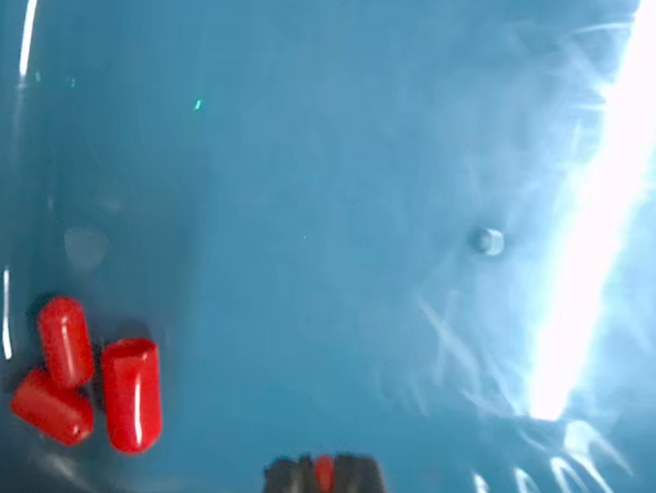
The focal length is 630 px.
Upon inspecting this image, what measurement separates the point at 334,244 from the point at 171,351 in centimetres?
4.5

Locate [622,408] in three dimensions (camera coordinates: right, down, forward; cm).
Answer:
(7.3, 3.6, 16.6)

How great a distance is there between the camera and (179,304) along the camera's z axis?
0.489 ft

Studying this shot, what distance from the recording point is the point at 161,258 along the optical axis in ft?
0.475

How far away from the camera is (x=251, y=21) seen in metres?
0.127

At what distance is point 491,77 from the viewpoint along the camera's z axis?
13.5 centimetres

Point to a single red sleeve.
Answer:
(324, 481)

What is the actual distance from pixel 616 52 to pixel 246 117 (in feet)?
0.271

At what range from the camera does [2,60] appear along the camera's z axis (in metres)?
0.126

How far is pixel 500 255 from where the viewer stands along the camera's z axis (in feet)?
0.491

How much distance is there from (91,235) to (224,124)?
0.038 m

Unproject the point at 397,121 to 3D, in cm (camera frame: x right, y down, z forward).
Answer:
(1.5, -2.7, 13.7)

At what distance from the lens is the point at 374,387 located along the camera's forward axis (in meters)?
0.160

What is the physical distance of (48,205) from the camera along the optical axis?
5.46 inches

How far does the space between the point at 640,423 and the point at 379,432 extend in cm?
6.5
